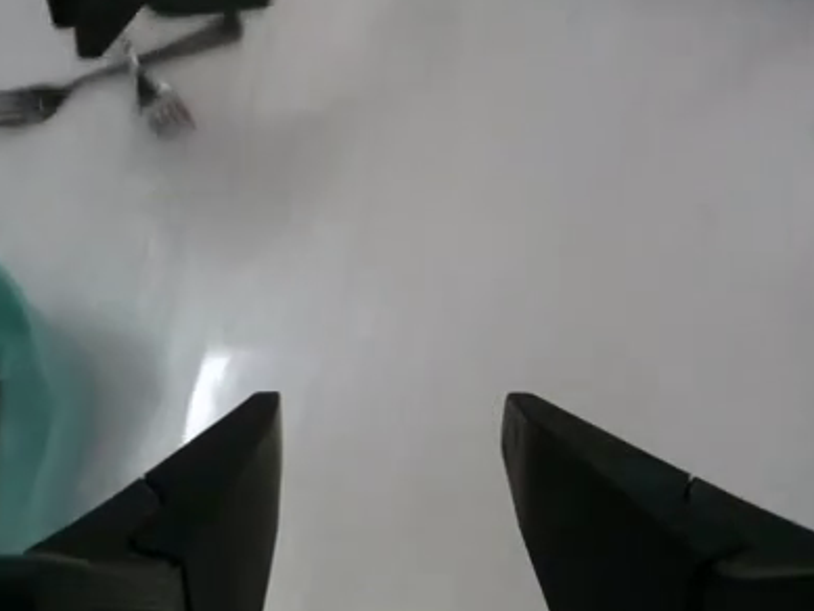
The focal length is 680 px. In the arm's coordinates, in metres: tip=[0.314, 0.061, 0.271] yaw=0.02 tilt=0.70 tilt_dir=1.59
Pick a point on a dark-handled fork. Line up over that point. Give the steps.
Dark-handled fork: pixel (19, 107)
Going straight down, the gripper lands at: (353, 518)
Offset right in the image ≈ -0.198 m
Offset up in the image ≈ 0.233 m
Image right, in the arm's axes = (cos(yaw), sin(yaw)) = (cos(0.02), sin(0.02)) = (1.000, 0.020)
Image up, in the arm's axes = (-sin(yaw), cos(yaw)) = (-0.020, 1.000)
Move = offset right × image right + offset up × image up = -0.198 × (1.000, 0.020) + 0.233 × (-0.020, 1.000) = (-0.203, 0.229) m
Target = tip + move = (0.314, 0.061) + (-0.203, 0.229) = (0.111, 0.290) m
Distance to move = √((-0.203)² + 0.229²) = 0.306 m
Lined up already (within 0.02 m)? 0.306 ≥ 0.02, so no
